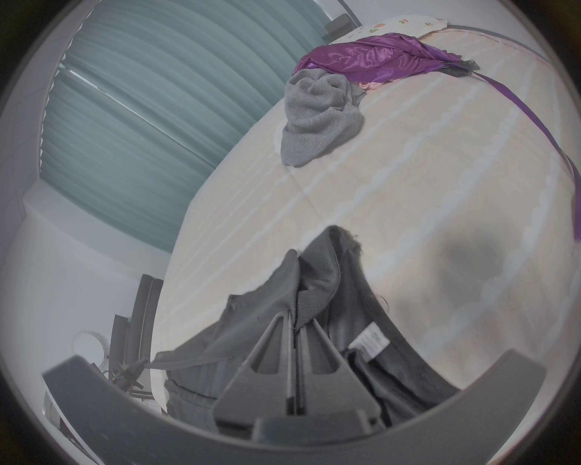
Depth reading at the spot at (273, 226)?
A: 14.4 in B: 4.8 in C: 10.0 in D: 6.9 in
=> C: 10.0 in
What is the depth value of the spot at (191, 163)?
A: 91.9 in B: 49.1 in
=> B: 49.1 in
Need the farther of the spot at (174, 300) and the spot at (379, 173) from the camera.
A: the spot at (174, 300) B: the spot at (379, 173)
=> A: the spot at (174, 300)
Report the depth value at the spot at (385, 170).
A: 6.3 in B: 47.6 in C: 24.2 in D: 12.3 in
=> A: 6.3 in
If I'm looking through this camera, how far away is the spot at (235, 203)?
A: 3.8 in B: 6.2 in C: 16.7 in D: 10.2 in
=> C: 16.7 in
